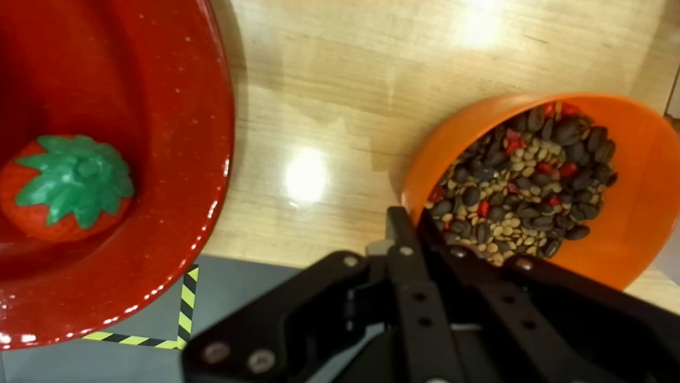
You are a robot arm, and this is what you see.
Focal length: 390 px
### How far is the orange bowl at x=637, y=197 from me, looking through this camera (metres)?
~0.186 meters.

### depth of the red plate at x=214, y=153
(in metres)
~0.167 meters.

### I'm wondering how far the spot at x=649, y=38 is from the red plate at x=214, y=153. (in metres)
~0.200 meters.

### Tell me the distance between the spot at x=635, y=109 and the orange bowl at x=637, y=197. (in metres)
~0.050 meters.

